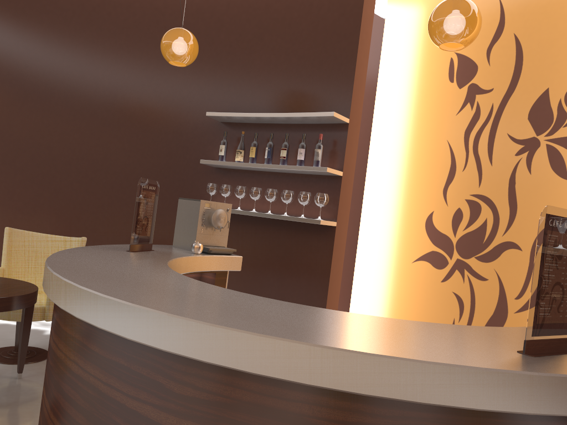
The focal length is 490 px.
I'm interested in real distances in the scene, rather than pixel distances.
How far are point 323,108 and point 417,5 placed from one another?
1.45m

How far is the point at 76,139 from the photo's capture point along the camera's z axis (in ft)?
17.0

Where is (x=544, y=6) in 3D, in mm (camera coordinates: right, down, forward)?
(2018, -1593, 3803)

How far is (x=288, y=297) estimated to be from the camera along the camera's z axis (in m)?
4.30

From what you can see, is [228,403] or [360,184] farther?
[360,184]

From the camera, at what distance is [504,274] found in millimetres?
3823

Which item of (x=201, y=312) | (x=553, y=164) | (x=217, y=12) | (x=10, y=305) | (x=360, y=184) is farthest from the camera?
(x=360, y=184)

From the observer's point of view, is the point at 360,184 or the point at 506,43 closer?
the point at 506,43

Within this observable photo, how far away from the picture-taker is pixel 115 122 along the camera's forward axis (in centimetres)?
513

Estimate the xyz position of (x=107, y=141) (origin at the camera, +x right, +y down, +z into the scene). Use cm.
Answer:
(-184, -74, 514)

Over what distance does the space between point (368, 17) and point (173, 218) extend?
103 inches

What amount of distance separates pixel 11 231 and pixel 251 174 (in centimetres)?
214

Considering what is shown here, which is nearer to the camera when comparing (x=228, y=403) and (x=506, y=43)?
(x=228, y=403)

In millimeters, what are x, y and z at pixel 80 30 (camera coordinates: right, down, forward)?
(-2160, -1942, 5227)

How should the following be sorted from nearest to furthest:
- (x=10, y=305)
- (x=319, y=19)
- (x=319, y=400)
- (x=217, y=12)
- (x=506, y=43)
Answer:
1. (x=319, y=400)
2. (x=10, y=305)
3. (x=506, y=43)
4. (x=319, y=19)
5. (x=217, y=12)

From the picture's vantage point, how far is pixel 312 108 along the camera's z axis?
431cm

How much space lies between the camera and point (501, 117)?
13.0ft

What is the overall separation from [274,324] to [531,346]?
709mm

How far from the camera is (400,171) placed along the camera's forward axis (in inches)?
181

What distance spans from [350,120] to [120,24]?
9.12 ft

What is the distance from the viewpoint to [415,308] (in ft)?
14.3

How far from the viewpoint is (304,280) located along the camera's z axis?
4.22 meters

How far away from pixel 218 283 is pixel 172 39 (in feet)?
6.29
